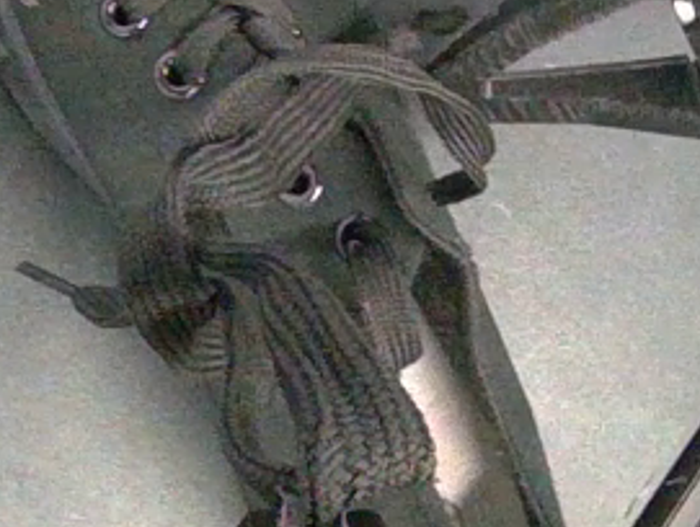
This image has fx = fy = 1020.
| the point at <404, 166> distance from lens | 20.9 cm |
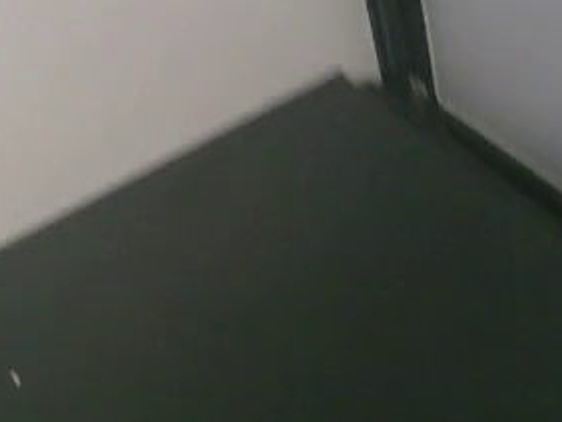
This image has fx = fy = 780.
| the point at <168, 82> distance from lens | 57.7 cm |
